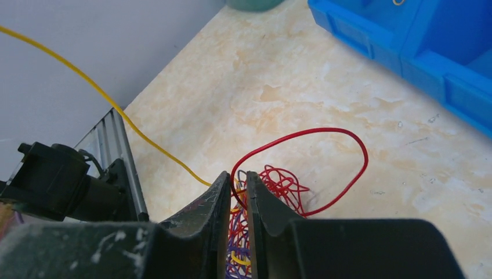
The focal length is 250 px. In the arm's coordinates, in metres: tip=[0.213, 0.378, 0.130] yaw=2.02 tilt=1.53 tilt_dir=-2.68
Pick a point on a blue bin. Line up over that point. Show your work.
Blue bin: at (426, 38)
Going straight down, the gripper lands at: (307, 231)
Gap right in the picture ≈ 0.135 m
Gap up in the picture ≈ 0.097 m
Picture right, in the arm's axes = (cos(yaw), sin(yaw)) = (cos(2.02), sin(2.02)) = (-0.434, 0.901)
Picture up, in the arm's axes = (-sin(yaw), cos(yaw)) = (-0.901, -0.434)
Move = gap right × picture right + gap up × picture up = 0.135 × (-0.434, 0.901) + 0.097 × (-0.901, -0.434) = (-0.146, 0.080) m
New position = tip + move = (0.213, 0.378) + (-0.146, 0.080) = (0.067, 0.458) m
Length of the move = √((-0.146)² + 0.080²) = 0.166 m
Lined up already (within 0.02 m)? 0.166 ≥ 0.02, so no
